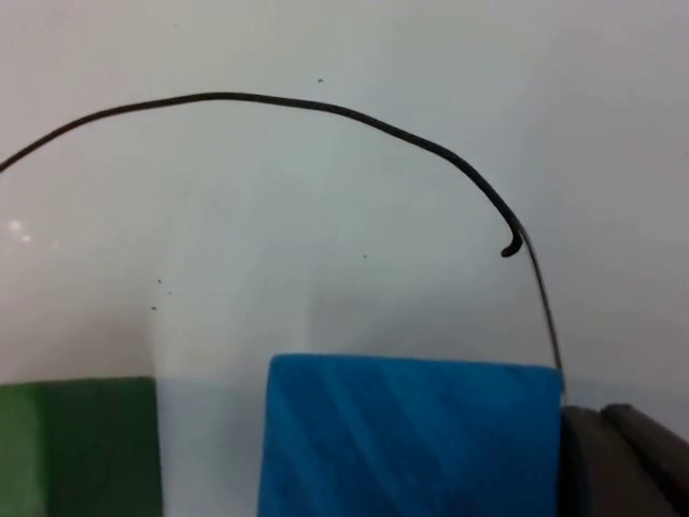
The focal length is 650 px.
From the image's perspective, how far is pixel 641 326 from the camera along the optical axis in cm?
15.5

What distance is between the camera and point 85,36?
0.619ft

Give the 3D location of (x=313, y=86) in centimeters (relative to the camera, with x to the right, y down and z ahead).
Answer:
(-0.8, -5.1, 17.6)

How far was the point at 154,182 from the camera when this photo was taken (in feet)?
0.586

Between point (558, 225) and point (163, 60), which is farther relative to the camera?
point (163, 60)

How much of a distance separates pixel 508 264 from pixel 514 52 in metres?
0.055

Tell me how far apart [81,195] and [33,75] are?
0.130 feet

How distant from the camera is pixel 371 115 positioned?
0.567 ft

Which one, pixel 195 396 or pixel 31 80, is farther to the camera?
pixel 31 80

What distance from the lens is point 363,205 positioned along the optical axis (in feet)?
0.555

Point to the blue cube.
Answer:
(409, 435)

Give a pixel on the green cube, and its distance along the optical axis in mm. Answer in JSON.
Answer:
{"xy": [76, 446], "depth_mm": 128}

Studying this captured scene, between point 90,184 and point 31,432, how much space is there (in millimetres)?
83

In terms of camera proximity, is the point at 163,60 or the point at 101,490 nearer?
the point at 101,490

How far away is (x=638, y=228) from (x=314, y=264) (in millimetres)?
79

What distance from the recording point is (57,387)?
127 millimetres

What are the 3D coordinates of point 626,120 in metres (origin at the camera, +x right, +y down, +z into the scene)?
(0.070, -0.039, 0.163)

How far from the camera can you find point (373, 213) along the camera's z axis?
16.8cm

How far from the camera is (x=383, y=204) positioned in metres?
0.168
